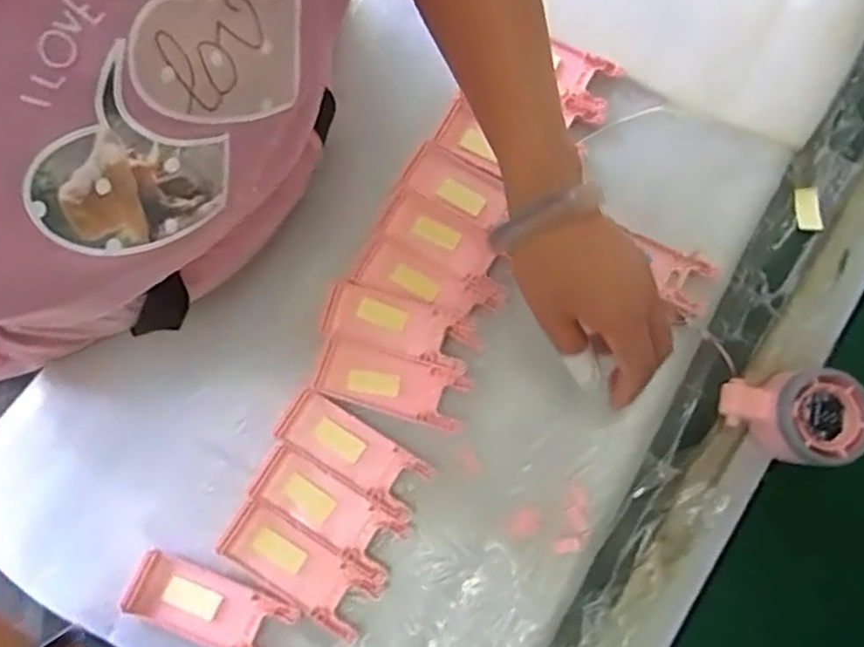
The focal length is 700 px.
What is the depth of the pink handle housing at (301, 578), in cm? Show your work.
Edges: (237, 514), (374, 595)
Real size ≈ 10.1 cm
Size in pixels = √((374 - 237)² + (595 - 514)²) = 159 px
Depth = focal length · real size / size in pixels = 700 · 10.1 / 159 = 44.5 cm
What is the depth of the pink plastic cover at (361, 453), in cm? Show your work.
Edges: (277, 424), (410, 511)
Real size ≈ 10.3 cm
Size in pixels = √((410 - 277)² + (511 - 424)²) = 159 px
Depth = focal length · real size / size in pixels = 700 · 10.3 / 159 = 45.3 cm
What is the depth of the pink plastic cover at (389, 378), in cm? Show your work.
Edges: (313, 383), (457, 422)
Real size ≈ 10.0 cm
Size in pixels = √((457 - 313)² + (422 - 383)²) = 149 px
Depth = focal length · real size / size in pixels = 700 · 10.0 / 149 = 47.0 cm
